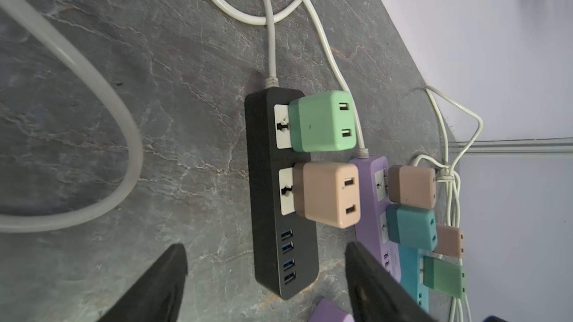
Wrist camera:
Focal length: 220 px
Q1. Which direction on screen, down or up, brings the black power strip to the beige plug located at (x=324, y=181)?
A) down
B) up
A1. B) up

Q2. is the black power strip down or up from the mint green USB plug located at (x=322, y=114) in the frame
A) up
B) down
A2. B) down

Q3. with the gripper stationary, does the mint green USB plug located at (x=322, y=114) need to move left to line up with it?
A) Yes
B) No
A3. A) Yes

